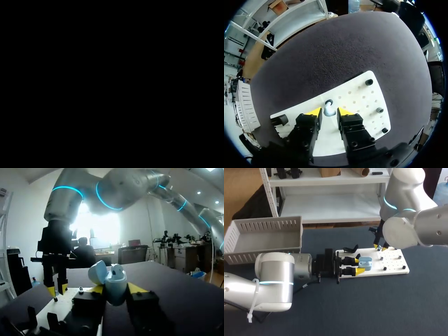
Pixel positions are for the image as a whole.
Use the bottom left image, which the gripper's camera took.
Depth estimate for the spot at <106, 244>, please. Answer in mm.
2416 millimeters.
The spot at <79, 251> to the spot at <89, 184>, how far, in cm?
158.8 centimeters.
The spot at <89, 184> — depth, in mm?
185 millimeters.
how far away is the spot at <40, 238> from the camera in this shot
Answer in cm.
178.8 centimeters.
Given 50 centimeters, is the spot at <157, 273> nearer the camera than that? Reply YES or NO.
YES.
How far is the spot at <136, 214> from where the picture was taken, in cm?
271.0 centimeters.
